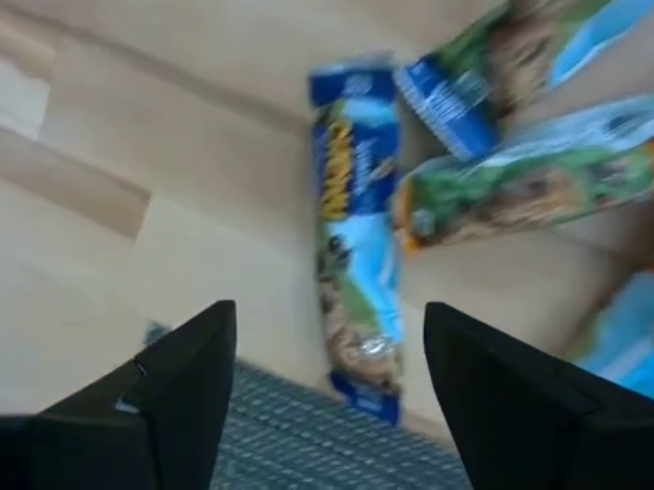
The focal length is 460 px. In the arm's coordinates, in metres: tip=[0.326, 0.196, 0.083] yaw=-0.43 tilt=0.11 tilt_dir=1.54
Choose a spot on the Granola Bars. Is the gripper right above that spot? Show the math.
Granola Bars: at (358, 252)
Going straight down, the gripper lands at: (324, 258)
Error right in the picture ≈ 0.012 m
Error up in the picture ≈ 0.003 m
Picture right, in the arm's axes = (cos(yaw), sin(yaw)) = (cos(-0.43), sin(-0.43)) = (0.909, -0.417)
Picture up, in the arm's axes = (-sin(yaw), cos(yaw)) = (0.417, 0.909)
Move = error right × picture right + error up × picture up = 0.012 × (0.909, -0.417) + 0.003 × (0.417, 0.909) = (0.012, -0.002) m
Goal = tip + move = (0.326, 0.196) + (0.012, -0.002) = (0.338, 0.194) m
Distance to move = √(0.012² + (-0.002)²) = 0.012 m
Lined up (within 0.02 m)? 0.012 < 0.02, so yes
